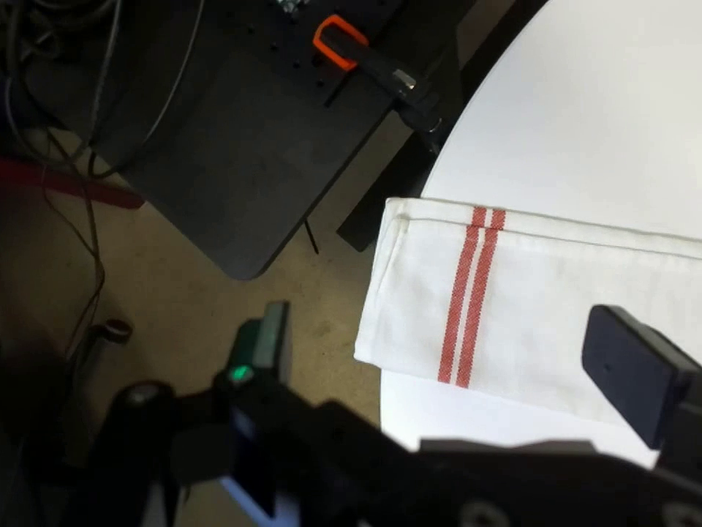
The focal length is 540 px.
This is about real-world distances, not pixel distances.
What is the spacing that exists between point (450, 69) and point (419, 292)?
199 mm

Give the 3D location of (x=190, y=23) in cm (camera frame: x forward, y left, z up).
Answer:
(46.3, 14.0, 20.9)

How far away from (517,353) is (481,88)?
0.203 metres

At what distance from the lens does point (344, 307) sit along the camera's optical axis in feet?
4.255

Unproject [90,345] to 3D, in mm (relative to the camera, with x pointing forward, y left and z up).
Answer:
(1421, 701, -222)

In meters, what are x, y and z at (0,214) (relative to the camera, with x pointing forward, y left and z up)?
(1.536, 1.024, 0.142)

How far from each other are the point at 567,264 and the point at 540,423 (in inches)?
4.73

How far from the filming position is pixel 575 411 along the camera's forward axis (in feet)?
1.310

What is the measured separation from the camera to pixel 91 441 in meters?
1.472

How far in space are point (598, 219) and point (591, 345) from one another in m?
0.269

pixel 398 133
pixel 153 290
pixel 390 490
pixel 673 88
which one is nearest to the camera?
pixel 390 490

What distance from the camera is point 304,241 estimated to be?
1.308 metres

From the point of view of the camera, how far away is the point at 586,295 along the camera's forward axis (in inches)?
15.73

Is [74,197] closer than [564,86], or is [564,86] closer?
[564,86]

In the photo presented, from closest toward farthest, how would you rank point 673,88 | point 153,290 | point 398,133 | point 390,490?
point 390,490
point 673,88
point 398,133
point 153,290

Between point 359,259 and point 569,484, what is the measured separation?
46.61 inches

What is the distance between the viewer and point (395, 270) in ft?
1.407

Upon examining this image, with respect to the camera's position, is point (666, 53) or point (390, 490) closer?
point (390, 490)

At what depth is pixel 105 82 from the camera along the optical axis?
0.482m

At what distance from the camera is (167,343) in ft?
4.644

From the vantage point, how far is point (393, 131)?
1.240 metres

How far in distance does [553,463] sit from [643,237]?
1.139 ft

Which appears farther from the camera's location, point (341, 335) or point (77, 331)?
point (77, 331)
